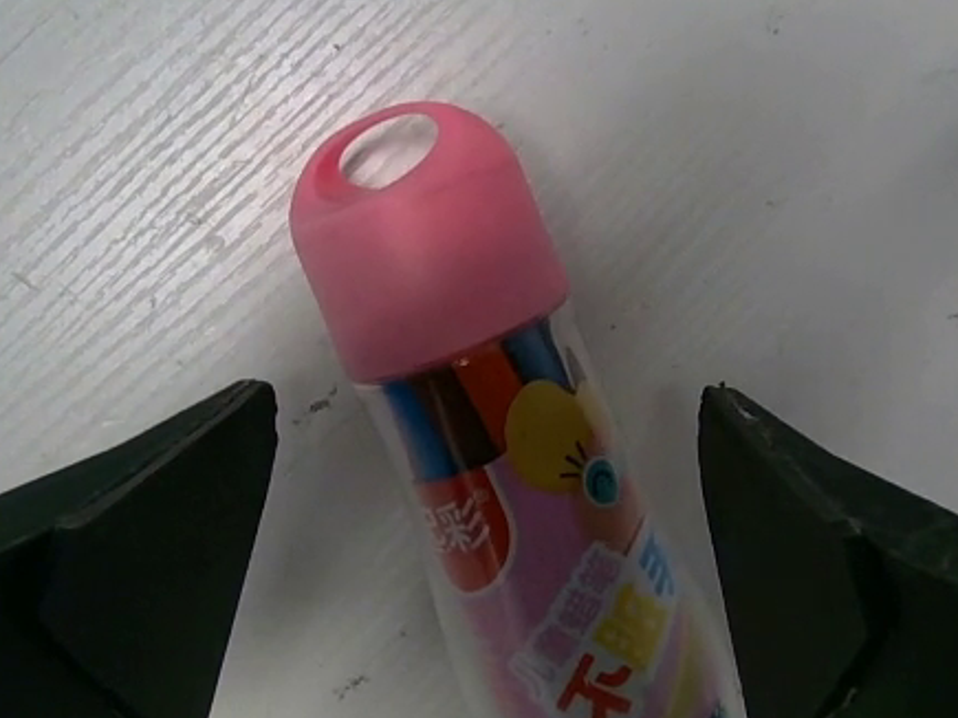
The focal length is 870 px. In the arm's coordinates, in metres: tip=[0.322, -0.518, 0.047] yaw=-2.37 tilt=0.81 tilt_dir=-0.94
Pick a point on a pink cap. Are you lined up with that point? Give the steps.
Pink cap: at (430, 265)
Going straight down, the gripper lands at: (482, 402)
Gap right in the image ≈ -0.010 m
Gap up in the image ≈ 0.025 m
Image right, in the arm's axes = (cos(yaw), sin(yaw)) = (cos(-2.37), sin(-2.37)) = (-0.717, -0.697)
Image up, in the arm's axes = (-sin(yaw), cos(yaw)) = (0.697, -0.717)
Move = gap right × image right + gap up × image up = -0.010 × (-0.717, -0.697) + 0.025 × (0.697, -0.717) = (0.025, -0.011) m
Goal = tip + move = (0.322, -0.518) + (0.025, -0.011) = (0.347, -0.529) m
Distance to move = √(0.025² + (-0.011)²) = 0.027 m
Lined up (within 0.02 m)? 0.027 ≥ 0.02, so no
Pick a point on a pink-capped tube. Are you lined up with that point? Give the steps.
Pink-capped tube: at (582, 637)
Going straight down, the gripper lands at: (482, 402)
Gap right in the image ≈ 0.015 m
Gap up in the image ≈ -0.037 m
Image right, in the arm's axes = (cos(yaw), sin(yaw)) = (cos(-2.37), sin(-2.37)) = (-0.717, -0.697)
Image up, in the arm's axes = (-sin(yaw), cos(yaw)) = (0.697, -0.717)
Move = gap right × image right + gap up × image up = 0.015 × (-0.717, -0.697) + (-0.037) × (0.697, -0.717) = (-0.037, 0.016) m
Goal = tip + move = (0.322, -0.518) + (-0.037, 0.016) = (0.285, -0.502) m
Distance to move = √((-0.037)² + 0.016²) = 0.040 m
Lined up (within 0.02 m)? 0.040 ≥ 0.02, so no
